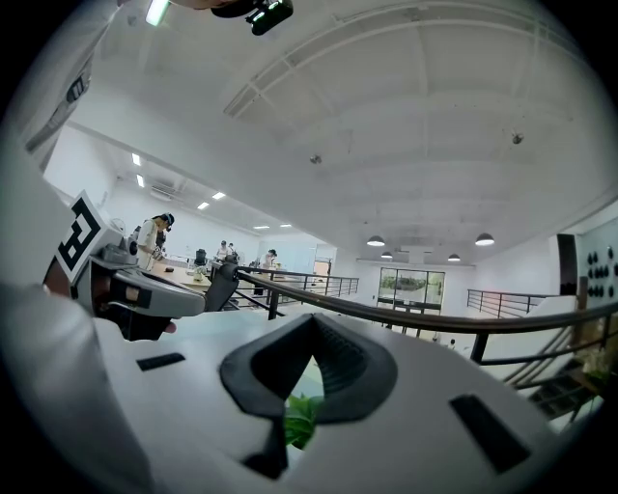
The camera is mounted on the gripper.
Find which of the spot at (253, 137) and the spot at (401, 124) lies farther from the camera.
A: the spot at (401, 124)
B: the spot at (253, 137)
B

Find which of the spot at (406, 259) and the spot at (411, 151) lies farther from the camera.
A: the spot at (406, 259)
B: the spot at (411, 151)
A

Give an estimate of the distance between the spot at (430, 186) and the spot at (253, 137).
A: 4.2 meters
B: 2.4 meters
A

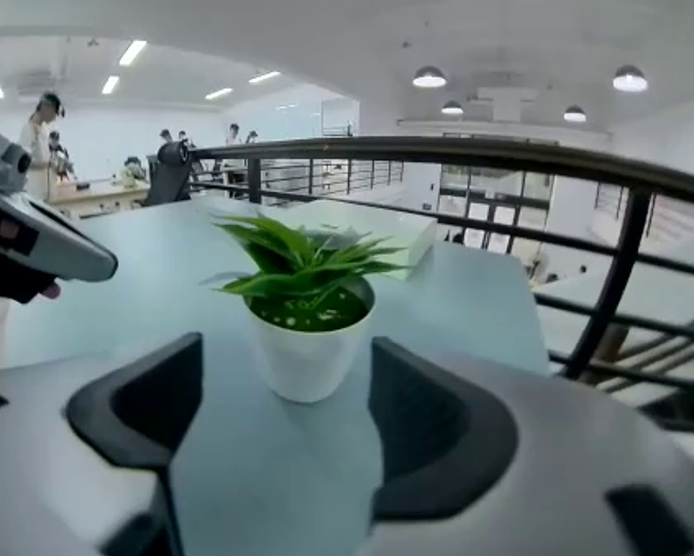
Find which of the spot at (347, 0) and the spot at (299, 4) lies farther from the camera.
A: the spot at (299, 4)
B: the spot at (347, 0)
B

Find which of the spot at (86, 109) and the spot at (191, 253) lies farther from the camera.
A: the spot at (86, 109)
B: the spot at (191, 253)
A

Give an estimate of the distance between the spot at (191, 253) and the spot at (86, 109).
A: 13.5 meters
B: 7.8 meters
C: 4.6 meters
B

